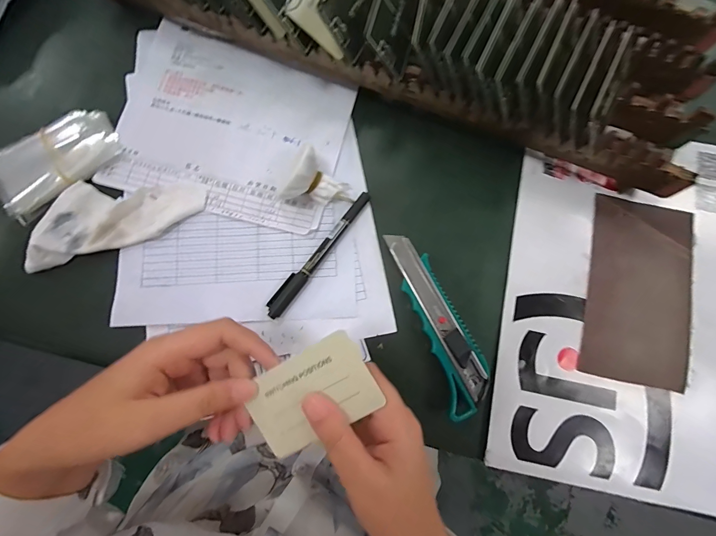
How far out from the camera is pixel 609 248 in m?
0.306

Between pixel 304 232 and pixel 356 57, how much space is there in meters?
0.155

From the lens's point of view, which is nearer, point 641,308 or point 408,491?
point 408,491

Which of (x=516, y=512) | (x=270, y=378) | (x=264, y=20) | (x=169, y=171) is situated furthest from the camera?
(x=516, y=512)

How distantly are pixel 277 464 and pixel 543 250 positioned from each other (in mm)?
360

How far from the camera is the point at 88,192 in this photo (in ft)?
1.034

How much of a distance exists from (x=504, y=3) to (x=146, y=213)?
33.9 cm

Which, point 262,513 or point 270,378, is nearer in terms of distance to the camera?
point 270,378

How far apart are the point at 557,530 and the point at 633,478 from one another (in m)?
0.911

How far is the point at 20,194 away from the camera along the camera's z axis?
0.301 metres

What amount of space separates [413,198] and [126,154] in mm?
271

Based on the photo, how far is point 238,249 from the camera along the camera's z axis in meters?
0.312

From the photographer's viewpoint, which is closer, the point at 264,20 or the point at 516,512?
the point at 264,20

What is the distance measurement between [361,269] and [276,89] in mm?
198

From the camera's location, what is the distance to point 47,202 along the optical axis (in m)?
0.315

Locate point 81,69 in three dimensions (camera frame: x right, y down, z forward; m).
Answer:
(-0.279, -0.201, 0.347)

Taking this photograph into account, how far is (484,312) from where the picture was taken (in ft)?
0.992

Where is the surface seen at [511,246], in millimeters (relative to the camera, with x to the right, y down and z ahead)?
(140, -19, 315)

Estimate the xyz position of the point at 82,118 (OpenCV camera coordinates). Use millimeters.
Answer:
(-262, -142, 326)

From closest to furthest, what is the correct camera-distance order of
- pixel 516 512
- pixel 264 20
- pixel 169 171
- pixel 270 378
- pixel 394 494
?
pixel 394 494
pixel 270 378
pixel 264 20
pixel 169 171
pixel 516 512

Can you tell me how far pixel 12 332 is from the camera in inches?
50.04

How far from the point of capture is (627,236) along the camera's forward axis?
311 millimetres

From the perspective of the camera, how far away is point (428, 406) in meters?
0.294
